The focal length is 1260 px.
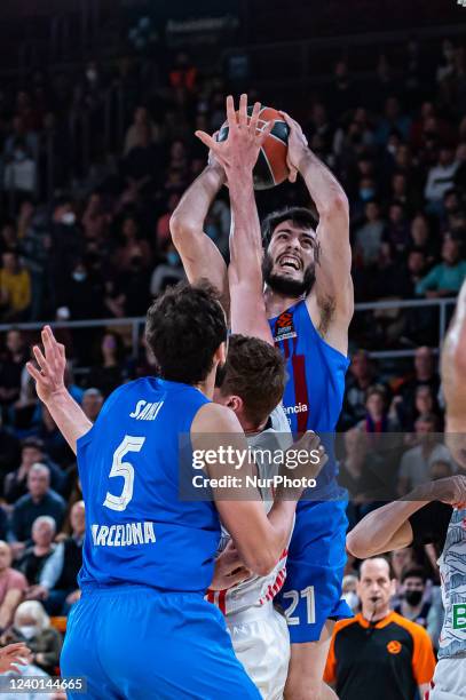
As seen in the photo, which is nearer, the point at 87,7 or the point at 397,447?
the point at 397,447

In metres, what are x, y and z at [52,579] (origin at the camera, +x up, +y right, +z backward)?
(-1.83, -1.44, -10.09)

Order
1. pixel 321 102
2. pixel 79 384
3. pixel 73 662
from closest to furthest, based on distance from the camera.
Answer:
1. pixel 73 662
2. pixel 79 384
3. pixel 321 102

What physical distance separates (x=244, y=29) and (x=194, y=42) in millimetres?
766

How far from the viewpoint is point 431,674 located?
754cm

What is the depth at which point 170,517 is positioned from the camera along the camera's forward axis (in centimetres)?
375

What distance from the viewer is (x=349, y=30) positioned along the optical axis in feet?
59.0

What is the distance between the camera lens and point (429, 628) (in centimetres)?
856

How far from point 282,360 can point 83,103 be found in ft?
46.9

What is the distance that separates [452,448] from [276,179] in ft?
8.96

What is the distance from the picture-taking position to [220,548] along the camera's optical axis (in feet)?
13.8

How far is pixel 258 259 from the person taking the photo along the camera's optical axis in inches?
193

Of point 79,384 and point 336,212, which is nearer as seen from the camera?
point 336,212

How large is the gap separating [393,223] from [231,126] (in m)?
8.33

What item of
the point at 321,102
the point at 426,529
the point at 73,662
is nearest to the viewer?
the point at 73,662

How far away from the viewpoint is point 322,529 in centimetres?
521

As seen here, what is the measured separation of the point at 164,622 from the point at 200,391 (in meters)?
0.71

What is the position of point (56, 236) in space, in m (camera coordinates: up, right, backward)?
(1.37, -2.12, -15.20)

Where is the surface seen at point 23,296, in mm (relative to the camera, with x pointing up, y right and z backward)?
(616, -2423, -14617)

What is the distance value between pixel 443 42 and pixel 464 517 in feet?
41.5

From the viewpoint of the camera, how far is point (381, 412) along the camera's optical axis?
10.7 m

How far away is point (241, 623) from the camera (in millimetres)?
4391

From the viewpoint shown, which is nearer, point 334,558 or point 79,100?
point 334,558
